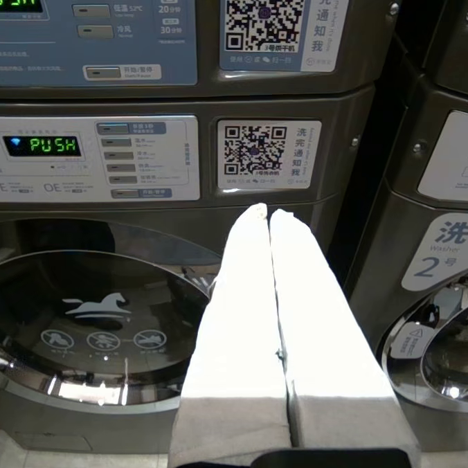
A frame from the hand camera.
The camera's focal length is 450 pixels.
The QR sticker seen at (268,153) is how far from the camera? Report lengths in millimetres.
466 millimetres
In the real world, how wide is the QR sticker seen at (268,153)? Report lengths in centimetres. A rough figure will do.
10 centimetres
